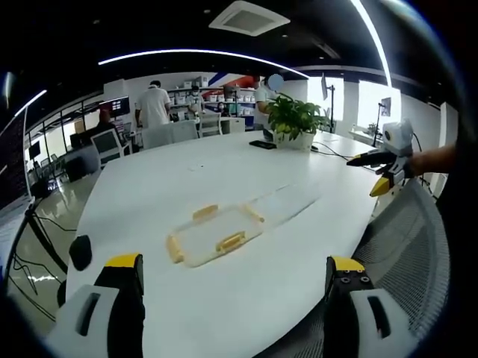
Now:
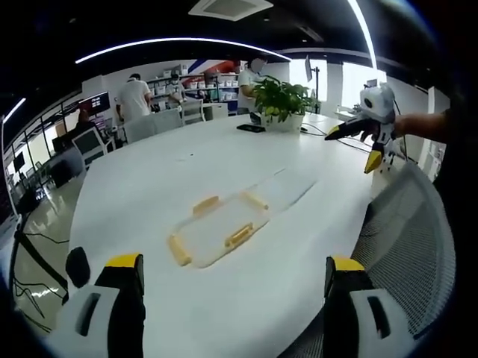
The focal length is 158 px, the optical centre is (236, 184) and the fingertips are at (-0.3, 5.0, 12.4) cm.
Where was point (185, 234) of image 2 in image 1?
[182, 238]
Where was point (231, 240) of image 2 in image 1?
[221, 245]
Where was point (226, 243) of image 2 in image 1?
[217, 248]
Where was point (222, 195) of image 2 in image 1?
[222, 205]
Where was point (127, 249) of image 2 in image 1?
[127, 245]
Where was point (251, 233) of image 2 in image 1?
[243, 241]
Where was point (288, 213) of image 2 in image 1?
[283, 227]
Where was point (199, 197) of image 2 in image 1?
[201, 204]
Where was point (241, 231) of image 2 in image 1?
[232, 238]
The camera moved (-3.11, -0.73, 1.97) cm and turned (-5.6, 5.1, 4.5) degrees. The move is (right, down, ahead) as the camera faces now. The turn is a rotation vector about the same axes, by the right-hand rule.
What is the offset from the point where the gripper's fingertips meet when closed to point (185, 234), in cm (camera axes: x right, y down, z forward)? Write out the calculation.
Same point in image 1: (182, 238)
Lens distortion: small
Without the rotation = (182, 238) rotated by (5.6, -5.1, -4.5) degrees = (172, 227)
Disparity in x = 172 - 185 = -13 px
Pixels from centre = 172 - 236 = -64 px
Depth = (focal length * move right - pixels from centre * move ahead) / disparity = (158 * (-3.11) - (-64) * 1.97) / (-13) = (-491.38 - (-126.08)) / (-13) = -365.3 / (-13) = 28.1 cm
Right of the camera: about -9.8 cm
Down from the camera: about 9.6 cm
From the fingertips = (right, down, depth) - fingertips = (-9.8, 9.6, 28.1) - (-0.3, 5.0, 12.4) = (-9.5, 4.6, 15.7) cm
Is that point where the fingertips would close? no
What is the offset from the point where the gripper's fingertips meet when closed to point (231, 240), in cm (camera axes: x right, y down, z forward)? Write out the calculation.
Same point in image 1: (221, 245)
Lens distortion: small
Without the rotation = (221, 245) rotated by (5.6, -5.1, -4.5) degrees = (212, 230)
Disparity in x = 212 - 231 = -19 px
Pixels from centre = 212 - 236 = -24 px
Depth = (focal length * move right - pixels from centre * move ahead) / disparity = (158 * (-3.11) - (-24) * 1.97) / (-19) = (-491.38 - (-47.28)) / (-19) = -444.1 / (-19) = 23.4 cm
Right of the camera: about -0.8 cm
Down from the camera: about 8.6 cm
From the fingertips = (right, down, depth) - fingertips = (-0.8, 8.6, 23.4) - (-0.3, 5.0, 12.4) = (-0.5, 3.6, 11.0) cm
Is that point where the fingertips would close? no
